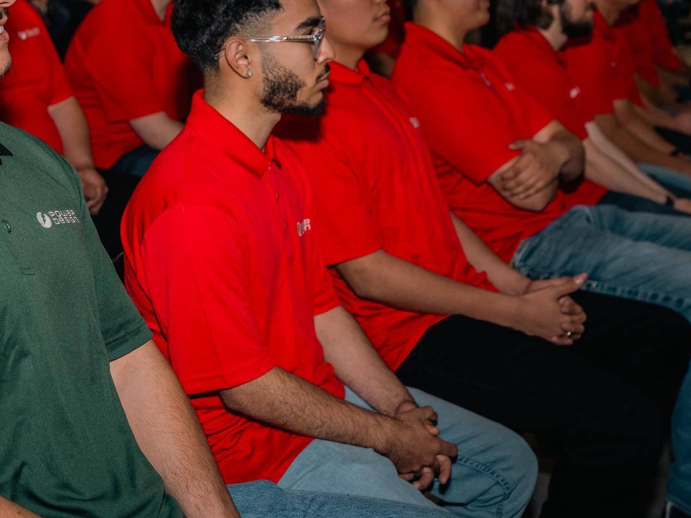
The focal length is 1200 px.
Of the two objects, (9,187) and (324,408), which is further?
(324,408)

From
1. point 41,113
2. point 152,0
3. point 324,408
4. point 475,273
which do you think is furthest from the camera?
point 152,0

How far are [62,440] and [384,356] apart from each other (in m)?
1.21

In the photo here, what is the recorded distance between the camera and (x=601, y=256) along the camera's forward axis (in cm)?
310

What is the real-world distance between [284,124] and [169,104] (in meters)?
1.62

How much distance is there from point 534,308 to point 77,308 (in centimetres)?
135

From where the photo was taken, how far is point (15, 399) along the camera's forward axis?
131 cm

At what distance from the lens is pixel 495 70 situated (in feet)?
11.1

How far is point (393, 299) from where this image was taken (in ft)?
7.94

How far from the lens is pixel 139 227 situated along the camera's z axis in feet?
6.36

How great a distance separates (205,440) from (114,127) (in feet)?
8.35

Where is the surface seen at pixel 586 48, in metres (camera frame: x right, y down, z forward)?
(0.88, -0.78, 4.46)

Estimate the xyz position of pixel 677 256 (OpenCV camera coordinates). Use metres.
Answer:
(0.82, -0.01, 3.05)

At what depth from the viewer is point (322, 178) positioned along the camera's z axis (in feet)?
7.76

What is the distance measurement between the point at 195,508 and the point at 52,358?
1.08 ft

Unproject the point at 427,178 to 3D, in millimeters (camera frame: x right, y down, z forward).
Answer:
(181, -180, 2679)

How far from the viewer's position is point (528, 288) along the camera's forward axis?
2752mm

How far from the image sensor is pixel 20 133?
157 centimetres

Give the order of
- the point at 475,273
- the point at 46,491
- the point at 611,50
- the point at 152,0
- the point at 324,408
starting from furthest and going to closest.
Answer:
the point at 611,50 > the point at 152,0 > the point at 475,273 > the point at 324,408 > the point at 46,491

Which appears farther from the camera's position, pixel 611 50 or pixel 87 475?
pixel 611 50

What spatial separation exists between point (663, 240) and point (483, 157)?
2.57 ft

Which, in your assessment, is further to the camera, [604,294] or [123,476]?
[604,294]

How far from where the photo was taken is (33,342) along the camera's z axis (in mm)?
1314
